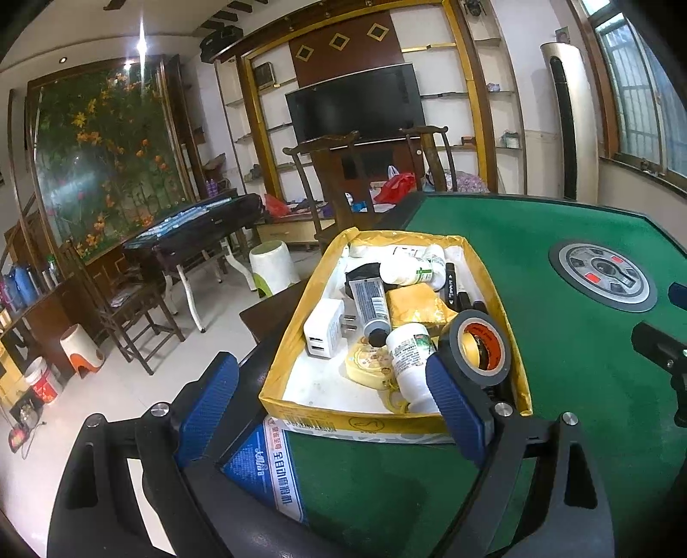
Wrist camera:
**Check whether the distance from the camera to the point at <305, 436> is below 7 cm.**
No.

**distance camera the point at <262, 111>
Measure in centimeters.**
About 238.2 cm.

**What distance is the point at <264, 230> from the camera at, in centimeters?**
About 262.2 cm.

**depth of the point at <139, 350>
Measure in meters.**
About 1.497 m.

